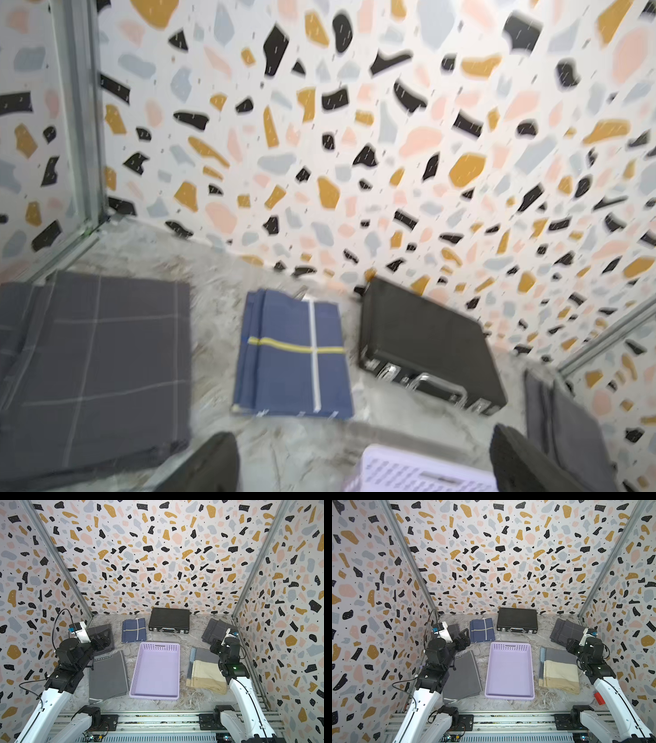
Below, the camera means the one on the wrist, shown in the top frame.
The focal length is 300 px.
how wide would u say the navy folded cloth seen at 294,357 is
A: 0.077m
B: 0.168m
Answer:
B
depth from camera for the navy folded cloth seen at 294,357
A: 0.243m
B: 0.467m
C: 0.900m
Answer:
B
